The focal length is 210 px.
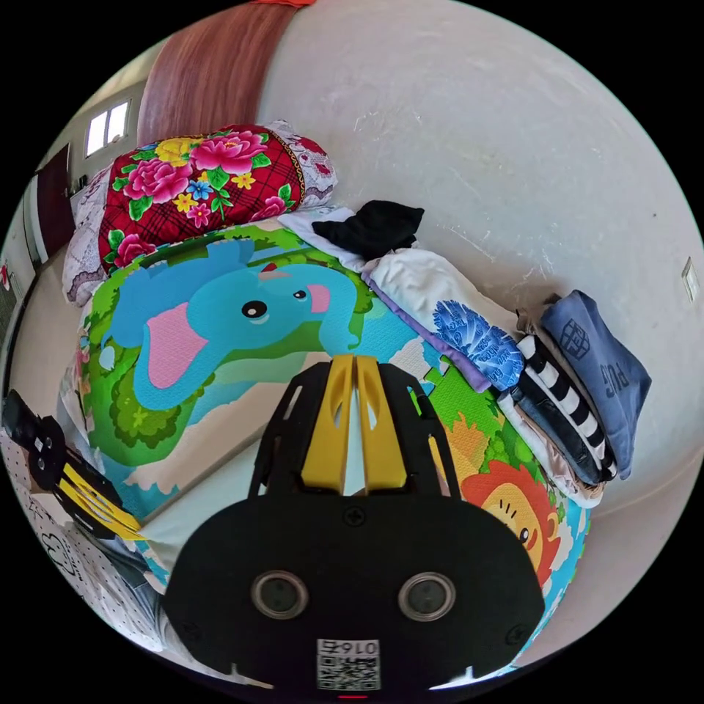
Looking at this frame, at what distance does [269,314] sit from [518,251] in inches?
28.97

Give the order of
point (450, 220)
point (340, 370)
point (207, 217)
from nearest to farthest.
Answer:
point (340, 370) < point (207, 217) < point (450, 220)

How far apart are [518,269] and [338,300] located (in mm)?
590

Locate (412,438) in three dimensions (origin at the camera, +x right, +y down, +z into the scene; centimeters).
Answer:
(2.1, 2.9, 7.0)

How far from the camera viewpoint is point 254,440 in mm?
248

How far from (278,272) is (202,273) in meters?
0.20

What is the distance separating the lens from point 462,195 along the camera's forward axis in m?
0.50

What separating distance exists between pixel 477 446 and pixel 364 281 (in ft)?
1.52

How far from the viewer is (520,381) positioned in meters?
0.35

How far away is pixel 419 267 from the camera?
46.4 cm

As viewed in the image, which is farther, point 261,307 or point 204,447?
point 261,307

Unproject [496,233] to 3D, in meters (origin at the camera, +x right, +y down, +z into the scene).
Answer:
(0.454, -0.400, 0.495)

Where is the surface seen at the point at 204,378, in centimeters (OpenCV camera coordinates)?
(-23.8, 3.0, 27.6)

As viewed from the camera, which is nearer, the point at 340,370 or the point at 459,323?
the point at 340,370

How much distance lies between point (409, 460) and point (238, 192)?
808 millimetres

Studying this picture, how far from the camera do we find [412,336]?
1.484ft

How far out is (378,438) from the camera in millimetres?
72

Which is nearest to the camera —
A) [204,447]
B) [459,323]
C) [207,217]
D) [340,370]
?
[340,370]

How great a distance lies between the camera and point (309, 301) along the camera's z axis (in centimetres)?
43.2

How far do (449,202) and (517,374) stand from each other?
0.60m

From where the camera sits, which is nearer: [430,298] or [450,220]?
[430,298]

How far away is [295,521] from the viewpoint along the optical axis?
0.141ft

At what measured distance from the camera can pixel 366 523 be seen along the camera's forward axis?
1.70 inches
